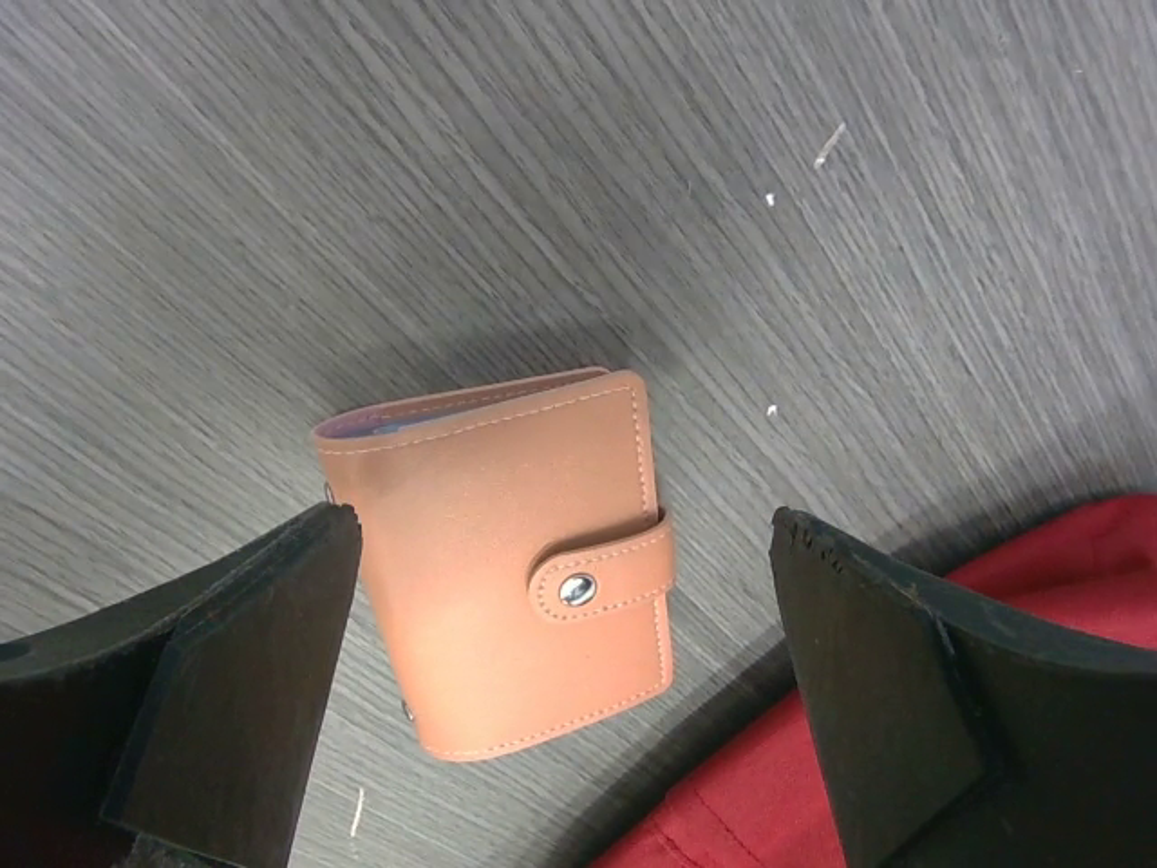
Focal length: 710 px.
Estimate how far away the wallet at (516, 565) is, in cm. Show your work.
Real size ≈ 7.6 cm
Endpoints: (369, 593), (671, 536)
Apparent size = √((671 - 369)² + (593 - 536)²) = 307 px
Distance = focal length · real size / apparent size = 710 · 7.6 / 307 = 17.6 cm
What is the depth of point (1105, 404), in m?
0.214
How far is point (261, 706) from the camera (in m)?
0.102
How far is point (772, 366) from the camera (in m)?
0.187
